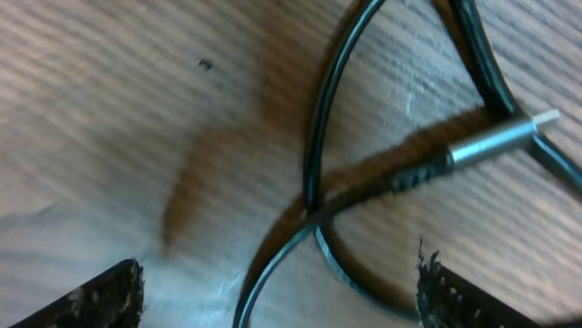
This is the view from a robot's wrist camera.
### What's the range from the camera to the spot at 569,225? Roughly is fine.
Seen from the camera, the spot at 569,225 lies at a depth of 10 centimetres.

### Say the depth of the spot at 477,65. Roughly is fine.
The camera is separated from the spot at 477,65 by 9 centimetres.

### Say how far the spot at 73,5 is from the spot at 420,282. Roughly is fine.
Measured point to point, the spot at 73,5 and the spot at 420,282 are 12 centimetres apart.

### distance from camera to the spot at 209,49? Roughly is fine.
The spot at 209,49 sits 9 centimetres from the camera.

